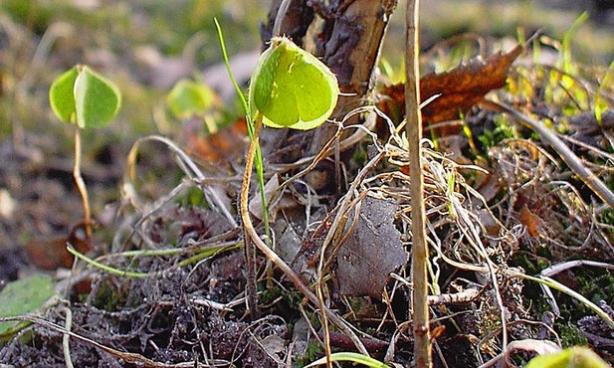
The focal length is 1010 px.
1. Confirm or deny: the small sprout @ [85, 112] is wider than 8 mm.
Yep
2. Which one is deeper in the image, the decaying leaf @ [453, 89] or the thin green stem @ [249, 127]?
The decaying leaf
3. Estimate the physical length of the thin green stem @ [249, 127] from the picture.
About 53 mm
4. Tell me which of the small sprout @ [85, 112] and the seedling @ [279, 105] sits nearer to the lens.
The seedling
